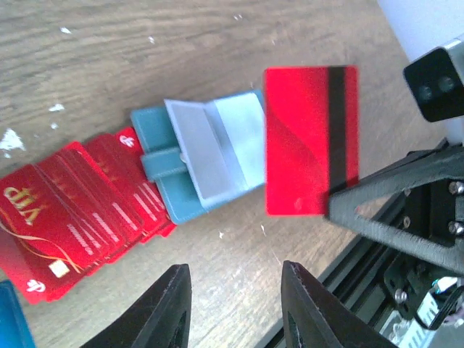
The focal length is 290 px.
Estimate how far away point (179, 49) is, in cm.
29.9
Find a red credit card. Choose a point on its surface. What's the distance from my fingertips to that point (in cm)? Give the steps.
Where the fingertips would meet: at (236, 280), depth ≈ 9.5 cm
Red credit card: at (312, 101), depth ≈ 16.0 cm
Ahead = object depth − fingertip depth = 16.0 − 9.5 = 6.5 cm
Right of the fingertips ≈ 4.3 cm
Down from the fingertips ≈ -7.7 cm
Straight-line distance = √(ahead² + right² + down²) = √(6.5² + 4.3² + (-7.7)²) = 11.0 cm
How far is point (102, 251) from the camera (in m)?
0.213
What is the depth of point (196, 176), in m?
0.233
